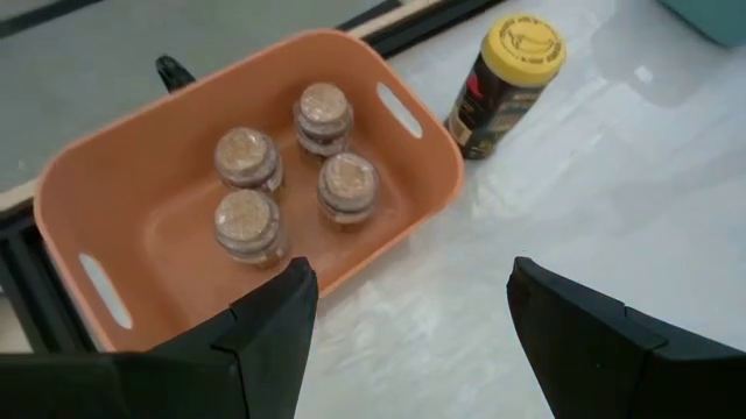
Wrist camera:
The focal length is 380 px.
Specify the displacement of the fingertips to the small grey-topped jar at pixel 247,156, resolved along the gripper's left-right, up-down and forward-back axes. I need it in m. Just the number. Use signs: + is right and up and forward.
(-0.089, 0.010, 0.130)
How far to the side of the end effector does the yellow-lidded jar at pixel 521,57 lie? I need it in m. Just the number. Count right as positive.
0.076
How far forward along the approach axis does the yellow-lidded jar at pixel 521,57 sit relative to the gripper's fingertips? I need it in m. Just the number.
0.145
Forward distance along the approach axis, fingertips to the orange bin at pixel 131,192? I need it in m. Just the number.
0.135
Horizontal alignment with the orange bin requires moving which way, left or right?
left
